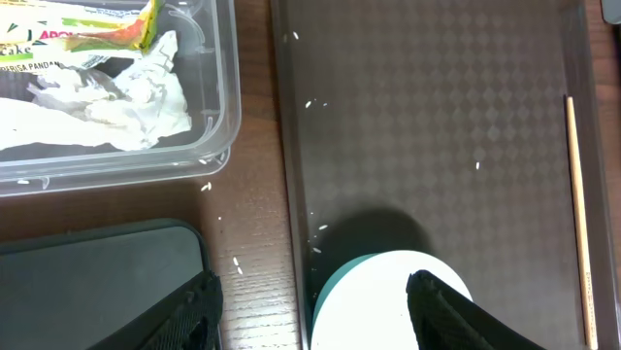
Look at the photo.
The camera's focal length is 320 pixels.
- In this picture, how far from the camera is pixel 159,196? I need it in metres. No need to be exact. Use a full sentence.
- In this image, the depth of pixel 159,196 is roughly 0.22 metres.
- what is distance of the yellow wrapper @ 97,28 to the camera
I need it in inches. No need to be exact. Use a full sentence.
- In camera coordinates, the yellow wrapper @ 97,28 has a depth of 8 inches.
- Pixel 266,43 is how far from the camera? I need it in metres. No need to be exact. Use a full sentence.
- Measured from the camera, pixel 266,43 is 0.25 metres away.
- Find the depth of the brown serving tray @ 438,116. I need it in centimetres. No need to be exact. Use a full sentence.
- Relative to the camera, the brown serving tray @ 438,116 sits at a depth of 28 centimetres.
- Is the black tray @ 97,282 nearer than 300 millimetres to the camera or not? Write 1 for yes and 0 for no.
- 1
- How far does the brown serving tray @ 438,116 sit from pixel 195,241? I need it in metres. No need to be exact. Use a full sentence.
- Pixel 195,241 and the brown serving tray @ 438,116 sit about 0.22 metres from each other.
